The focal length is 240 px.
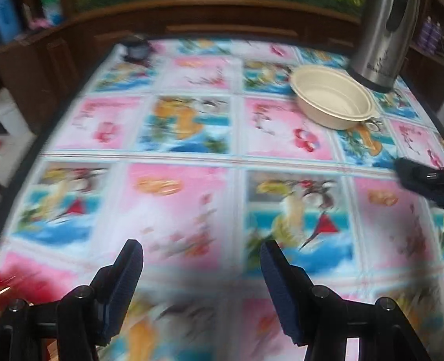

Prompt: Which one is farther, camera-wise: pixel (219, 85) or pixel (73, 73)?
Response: Pixel (73, 73).

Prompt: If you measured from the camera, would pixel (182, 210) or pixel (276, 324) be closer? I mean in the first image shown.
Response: Pixel (276, 324).

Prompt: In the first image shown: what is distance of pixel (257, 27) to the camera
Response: 41 inches.

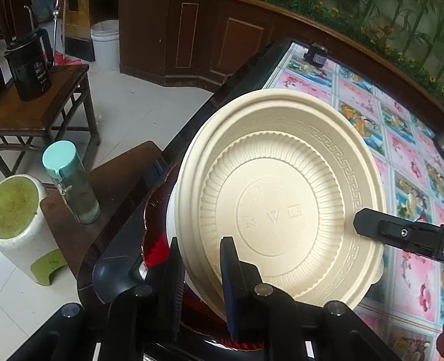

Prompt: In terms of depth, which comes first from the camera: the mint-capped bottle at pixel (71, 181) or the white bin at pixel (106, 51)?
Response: The mint-capped bottle.

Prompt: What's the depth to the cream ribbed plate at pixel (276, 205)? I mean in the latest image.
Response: 6 inches.

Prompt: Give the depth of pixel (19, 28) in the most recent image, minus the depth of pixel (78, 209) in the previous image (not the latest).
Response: 59 inches.

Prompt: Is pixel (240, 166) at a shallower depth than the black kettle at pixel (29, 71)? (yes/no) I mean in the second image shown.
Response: Yes.

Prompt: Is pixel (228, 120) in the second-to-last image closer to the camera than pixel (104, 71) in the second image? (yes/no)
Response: Yes.

